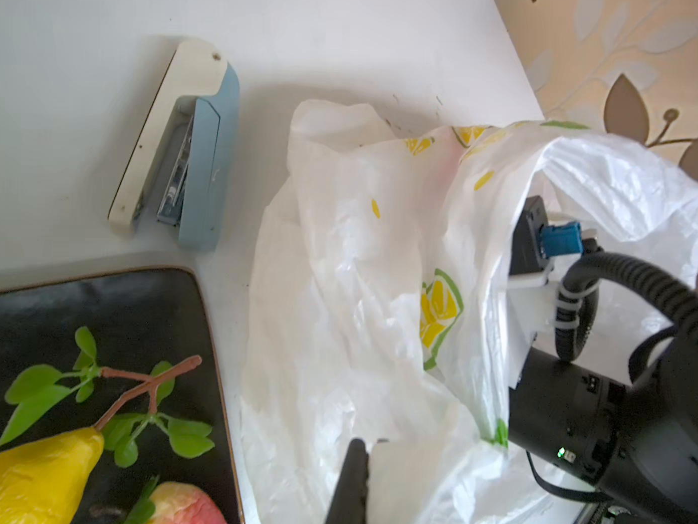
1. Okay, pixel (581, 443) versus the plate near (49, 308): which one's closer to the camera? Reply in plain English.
For pixel (581, 443) versus the plate near (49, 308), closer to the camera is pixel (581, 443).
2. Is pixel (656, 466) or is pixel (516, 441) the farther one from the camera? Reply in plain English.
As for pixel (656, 466) and pixel (516, 441), the farther away is pixel (516, 441).
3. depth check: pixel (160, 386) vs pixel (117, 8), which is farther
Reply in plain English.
Comparing pixel (117, 8) and pixel (160, 386), the more distant object is pixel (117, 8).
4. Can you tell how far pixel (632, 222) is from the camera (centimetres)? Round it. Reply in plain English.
Measured from the camera, pixel (632, 222) is 19 cm away.
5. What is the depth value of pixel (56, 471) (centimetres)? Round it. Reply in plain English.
The range from the camera to pixel (56, 471) is 18 cm.
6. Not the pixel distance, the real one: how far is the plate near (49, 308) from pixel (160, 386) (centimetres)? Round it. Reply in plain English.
The segment joining the plate near (49, 308) and pixel (160, 386) has a length of 8 cm.
